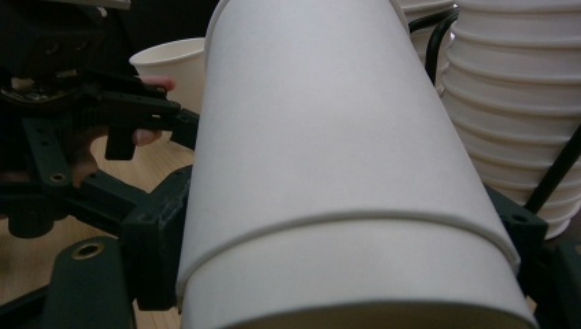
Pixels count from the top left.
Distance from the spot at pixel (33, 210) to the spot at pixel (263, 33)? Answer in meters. About 0.185 meters, straight-line.
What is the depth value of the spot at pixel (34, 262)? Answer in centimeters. Roughly 23.8 centimeters.
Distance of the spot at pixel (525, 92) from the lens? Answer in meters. Close to 0.132 meters.
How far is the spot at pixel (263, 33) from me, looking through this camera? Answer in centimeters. The spot at pixel (263, 33) sits about 7.8 centimeters away.
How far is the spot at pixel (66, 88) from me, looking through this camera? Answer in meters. 0.151 meters.
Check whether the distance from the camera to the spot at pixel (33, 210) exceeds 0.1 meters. yes
